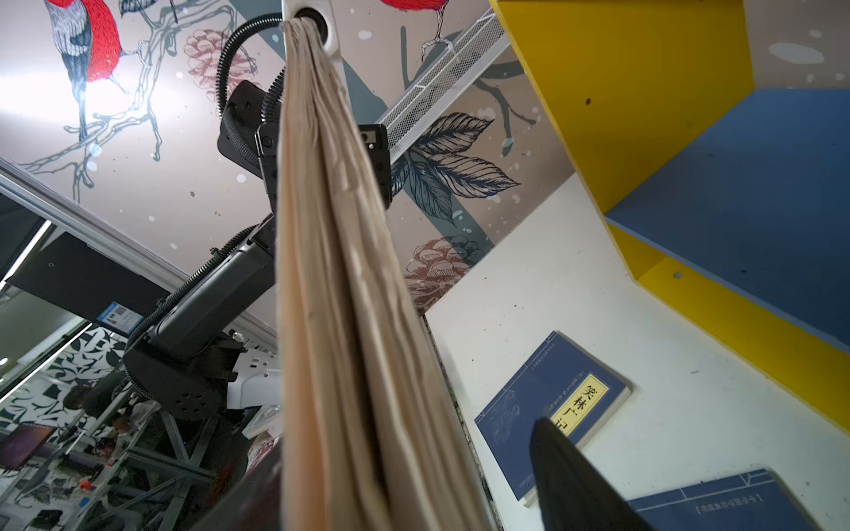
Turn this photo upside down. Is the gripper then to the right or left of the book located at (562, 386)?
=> right
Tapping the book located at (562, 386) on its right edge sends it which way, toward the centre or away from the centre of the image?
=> toward the centre
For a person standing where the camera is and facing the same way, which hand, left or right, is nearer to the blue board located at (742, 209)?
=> right
